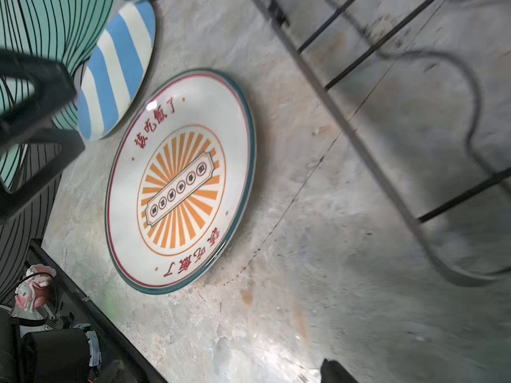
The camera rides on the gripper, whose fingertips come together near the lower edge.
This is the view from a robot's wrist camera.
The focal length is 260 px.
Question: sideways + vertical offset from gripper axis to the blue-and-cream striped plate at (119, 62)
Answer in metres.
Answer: left: 0.150 / up: 0.115

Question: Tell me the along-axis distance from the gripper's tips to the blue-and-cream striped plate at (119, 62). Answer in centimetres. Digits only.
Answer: 39.8

